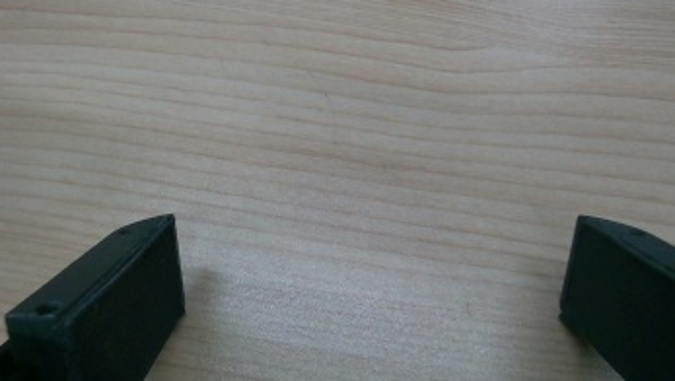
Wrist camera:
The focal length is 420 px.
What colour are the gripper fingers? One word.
Black
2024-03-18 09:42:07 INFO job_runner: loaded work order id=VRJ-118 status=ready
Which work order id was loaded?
VRJ-118
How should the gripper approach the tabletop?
Lower it slowly and stop before the fingertips press into or scratch the surface.
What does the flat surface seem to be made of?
It seems to be made of wood or a wood-grain laminate.
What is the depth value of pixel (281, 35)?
about 0.160m
